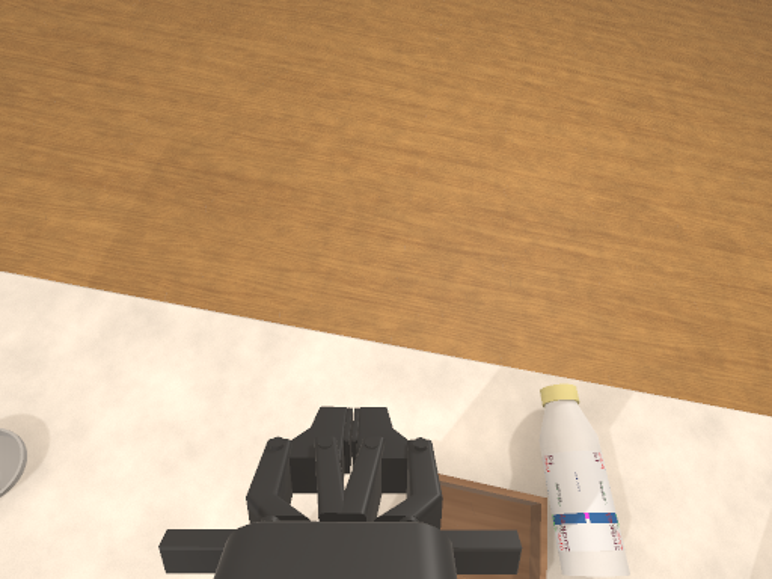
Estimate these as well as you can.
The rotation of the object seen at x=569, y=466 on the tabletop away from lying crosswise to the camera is 89°.
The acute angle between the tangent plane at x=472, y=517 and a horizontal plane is 0°.
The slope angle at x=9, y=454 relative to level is 0°.
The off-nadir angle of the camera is 30°.
